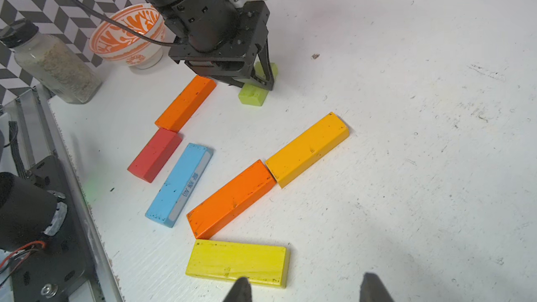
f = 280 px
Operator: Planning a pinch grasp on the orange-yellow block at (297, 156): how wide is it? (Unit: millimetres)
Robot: 29 millimeters wide.
